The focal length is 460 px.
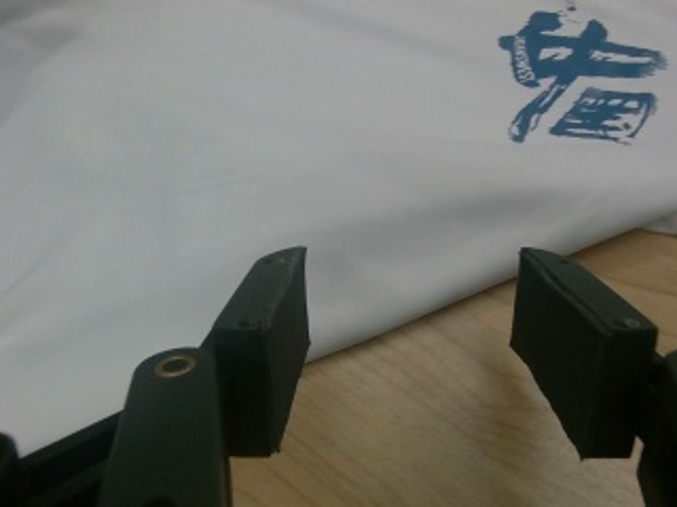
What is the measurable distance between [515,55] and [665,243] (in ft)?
0.309

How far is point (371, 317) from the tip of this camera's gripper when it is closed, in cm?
2.0

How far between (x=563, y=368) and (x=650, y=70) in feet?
0.492

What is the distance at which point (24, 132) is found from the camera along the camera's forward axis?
0.606 ft

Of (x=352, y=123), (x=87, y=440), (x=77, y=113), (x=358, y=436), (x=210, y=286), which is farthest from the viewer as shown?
(x=77, y=113)

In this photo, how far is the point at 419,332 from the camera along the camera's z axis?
4.83 inches

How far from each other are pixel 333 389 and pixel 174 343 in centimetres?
4.5

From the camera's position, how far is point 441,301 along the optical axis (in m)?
0.127

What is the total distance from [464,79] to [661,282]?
0.329ft

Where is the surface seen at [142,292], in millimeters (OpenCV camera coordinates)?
(-57, 12, 140)

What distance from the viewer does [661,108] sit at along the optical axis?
6.06 inches

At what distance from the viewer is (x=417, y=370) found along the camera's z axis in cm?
11.7

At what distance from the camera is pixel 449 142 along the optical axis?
157 millimetres

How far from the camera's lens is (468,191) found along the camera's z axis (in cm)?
14.5

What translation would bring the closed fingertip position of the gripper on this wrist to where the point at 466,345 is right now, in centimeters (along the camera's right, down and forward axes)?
(1.6, 1.8, 0.8)

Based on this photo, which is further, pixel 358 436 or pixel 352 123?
pixel 352 123

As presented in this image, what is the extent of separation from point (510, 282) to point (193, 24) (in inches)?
7.10

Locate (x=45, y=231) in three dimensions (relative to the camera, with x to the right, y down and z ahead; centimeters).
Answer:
(-9.5, -0.7, 15.7)

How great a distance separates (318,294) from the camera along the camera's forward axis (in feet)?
0.434

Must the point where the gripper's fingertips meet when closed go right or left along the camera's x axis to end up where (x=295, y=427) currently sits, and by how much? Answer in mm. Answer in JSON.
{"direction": "left", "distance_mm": 28}

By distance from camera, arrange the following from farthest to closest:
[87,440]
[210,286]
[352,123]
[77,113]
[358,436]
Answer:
1. [77,113]
2. [352,123]
3. [210,286]
4. [358,436]
5. [87,440]

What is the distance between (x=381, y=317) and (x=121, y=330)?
73 mm

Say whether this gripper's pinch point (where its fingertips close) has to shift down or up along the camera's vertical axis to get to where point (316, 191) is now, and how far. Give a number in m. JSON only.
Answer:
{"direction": "up", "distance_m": 0.027}

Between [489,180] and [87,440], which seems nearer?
[87,440]

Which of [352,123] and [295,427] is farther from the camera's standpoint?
[352,123]

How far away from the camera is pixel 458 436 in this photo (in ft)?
0.353

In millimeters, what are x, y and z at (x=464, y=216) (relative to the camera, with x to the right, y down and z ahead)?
(39, -11, 140)
